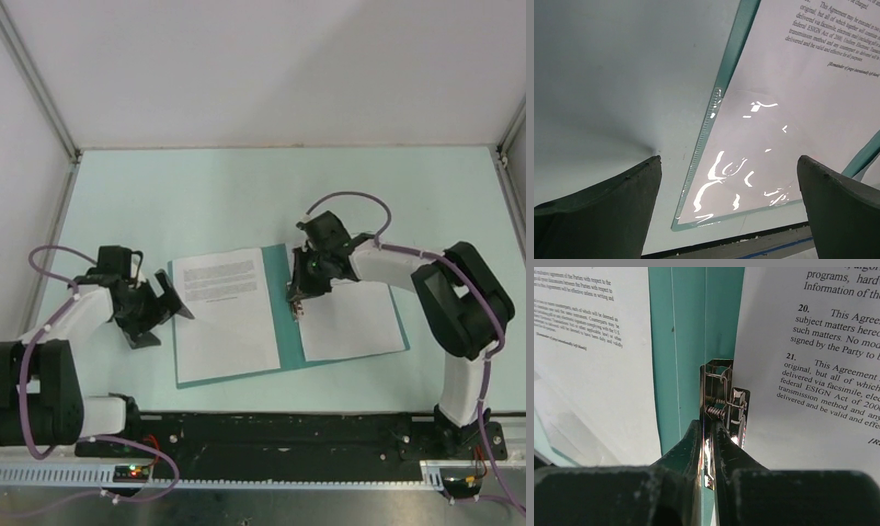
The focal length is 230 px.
camera depth of the point at (623, 197)	9.9 cm
the point at (713, 197) to the point at (701, 43) depth separation	10.2 cm
the smooth plastic folder located at (736, 51) distance from the point at (701, 43)	2.1 cm
